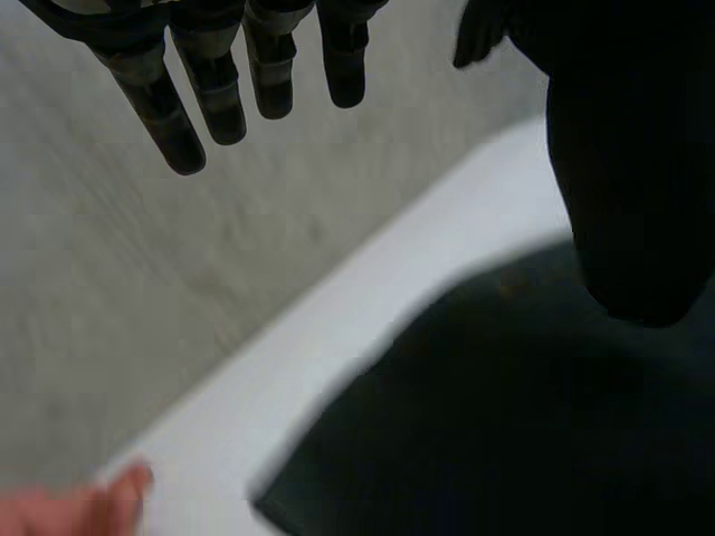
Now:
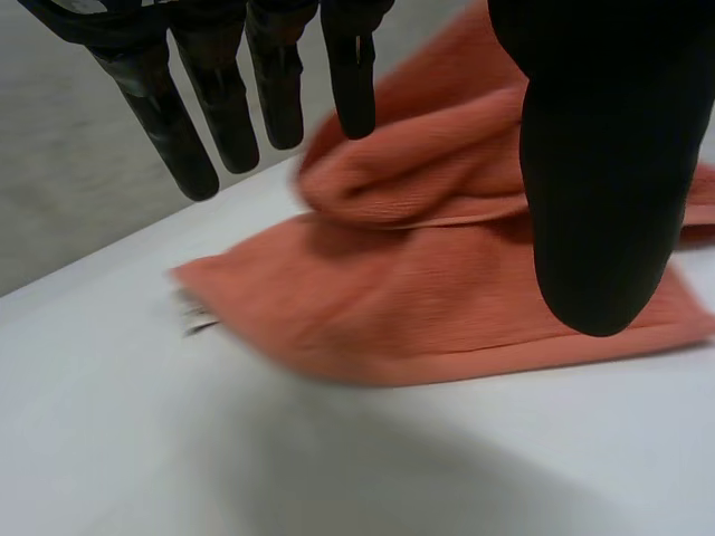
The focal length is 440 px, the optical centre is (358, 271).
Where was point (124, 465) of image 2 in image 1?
out of view
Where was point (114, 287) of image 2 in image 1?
[315, 370]
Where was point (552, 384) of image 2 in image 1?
out of view
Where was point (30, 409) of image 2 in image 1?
out of view
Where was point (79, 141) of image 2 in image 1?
[242, 223]
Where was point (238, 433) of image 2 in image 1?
out of view
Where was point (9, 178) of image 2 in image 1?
[193, 272]
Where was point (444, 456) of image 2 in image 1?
out of view
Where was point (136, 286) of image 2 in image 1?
[340, 368]
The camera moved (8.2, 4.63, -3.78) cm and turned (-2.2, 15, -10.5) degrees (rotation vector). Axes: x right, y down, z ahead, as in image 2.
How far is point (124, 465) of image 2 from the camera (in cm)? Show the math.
Match in image 1: out of view, so can't triangulate
Estimated depth ≈ 22.2 cm
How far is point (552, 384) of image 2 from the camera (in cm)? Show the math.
Match in image 1: out of view, so can't triangulate
Estimated depth ≈ 23.5 cm
